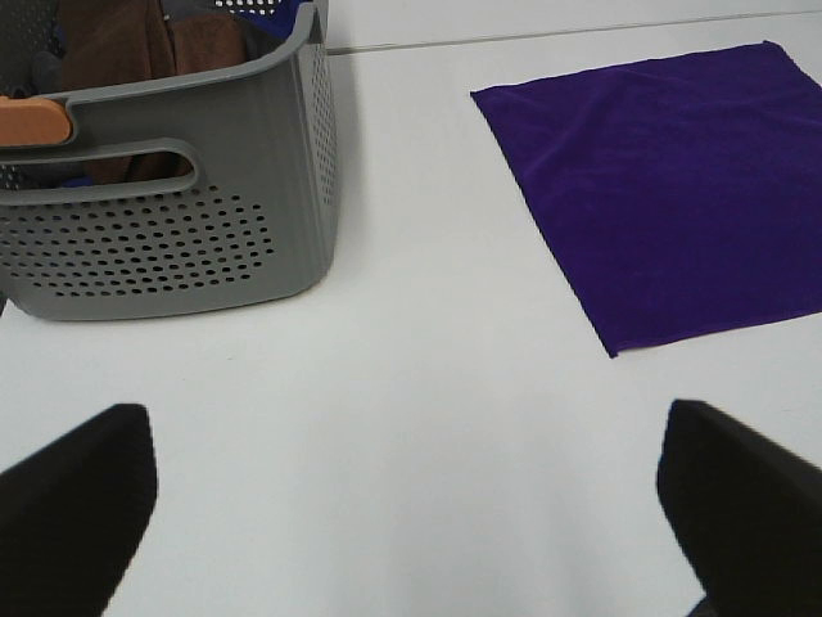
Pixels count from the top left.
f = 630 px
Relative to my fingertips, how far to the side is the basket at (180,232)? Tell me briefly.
Measured left/right from the fingertips, the basket at (180,232) sits 13.6 centimetres left.
